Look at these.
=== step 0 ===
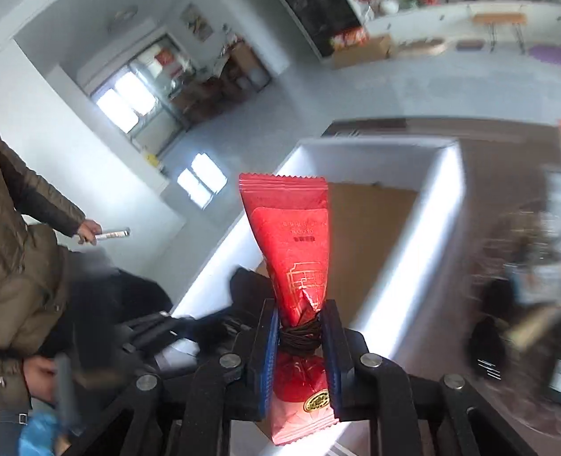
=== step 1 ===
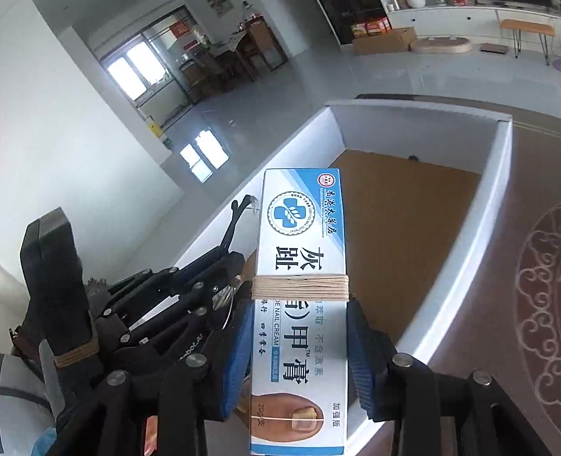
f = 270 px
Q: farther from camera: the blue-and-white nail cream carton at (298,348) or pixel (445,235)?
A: Pixel (445,235)
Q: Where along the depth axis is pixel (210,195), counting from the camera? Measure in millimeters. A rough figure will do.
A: 1983 mm
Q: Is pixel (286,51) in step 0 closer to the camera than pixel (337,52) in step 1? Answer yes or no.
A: No
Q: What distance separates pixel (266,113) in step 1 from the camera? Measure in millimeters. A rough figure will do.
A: 2571 mm
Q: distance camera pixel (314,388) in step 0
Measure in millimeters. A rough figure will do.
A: 101 mm
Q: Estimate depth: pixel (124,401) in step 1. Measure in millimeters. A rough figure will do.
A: 55 mm
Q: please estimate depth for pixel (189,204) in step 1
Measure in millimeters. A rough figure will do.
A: 2075 mm
